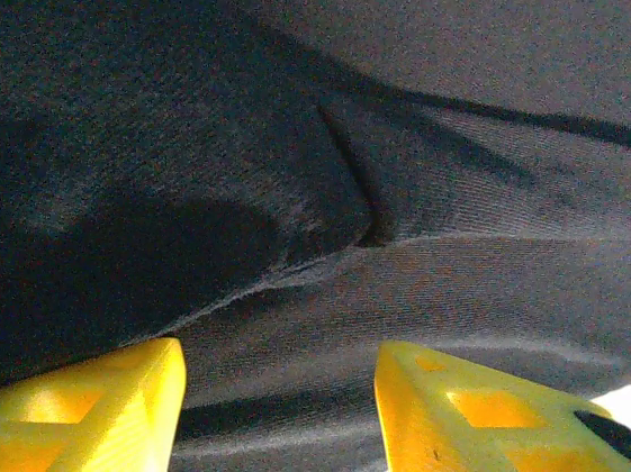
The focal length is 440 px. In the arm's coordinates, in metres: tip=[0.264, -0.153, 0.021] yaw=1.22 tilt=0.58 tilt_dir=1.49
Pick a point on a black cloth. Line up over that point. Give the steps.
Black cloth: at (142, 168)
Spot straight below the gripper: (247, 330)
Error right in the image ≈ -0.020 m
Error up in the image ≈ 0.042 m
Image right, in the arm's axes = (cos(yaw), sin(yaw)) = (cos(1.22), sin(1.22)) = (0.344, 0.939)
Image up, in the arm's axes = (-sin(yaw), cos(yaw)) = (-0.939, 0.344)
Move = error right × image right + error up × image up = -0.020 × (0.344, 0.939) + 0.042 × (-0.939, 0.344) = (-0.046, -0.004) m
New position = tip + move = (0.264, -0.153) + (-0.046, -0.004) = (0.218, -0.157) m
Distance to move = √((-0.046)² + (-0.004)²) = 0.046 m
Lined up to begin with (within 0.02 m)? 0.046 ≥ 0.02, so no
